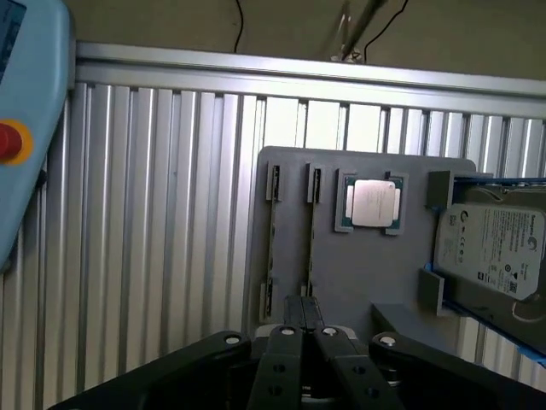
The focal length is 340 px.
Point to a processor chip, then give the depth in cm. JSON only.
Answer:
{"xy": [372, 203], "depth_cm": 30.4}

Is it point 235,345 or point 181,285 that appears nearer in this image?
point 235,345

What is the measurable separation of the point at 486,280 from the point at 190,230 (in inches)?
9.87

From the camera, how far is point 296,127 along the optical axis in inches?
12.59

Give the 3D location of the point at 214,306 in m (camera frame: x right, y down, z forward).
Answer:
(-0.056, 0.095, 0.326)

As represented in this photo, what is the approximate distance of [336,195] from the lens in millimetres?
315

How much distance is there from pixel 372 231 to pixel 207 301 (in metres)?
0.172

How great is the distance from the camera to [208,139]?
1.043ft

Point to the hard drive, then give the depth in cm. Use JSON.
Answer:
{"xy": [490, 252], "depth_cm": 24.2}

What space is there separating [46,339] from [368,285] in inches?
12.43

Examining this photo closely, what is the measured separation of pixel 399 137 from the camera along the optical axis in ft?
1.059

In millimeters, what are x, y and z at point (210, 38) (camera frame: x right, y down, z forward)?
(-208, -574, 1122)

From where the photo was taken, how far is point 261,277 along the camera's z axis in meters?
0.323

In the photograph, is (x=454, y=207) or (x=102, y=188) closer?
(x=454, y=207)

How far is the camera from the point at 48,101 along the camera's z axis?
0.881 feet

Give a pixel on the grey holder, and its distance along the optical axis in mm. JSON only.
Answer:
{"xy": [376, 281], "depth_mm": 322}

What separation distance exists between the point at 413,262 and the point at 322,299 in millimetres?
94

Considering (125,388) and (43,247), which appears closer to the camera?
(125,388)

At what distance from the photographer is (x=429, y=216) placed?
32.0 cm

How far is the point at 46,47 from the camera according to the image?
0.868ft
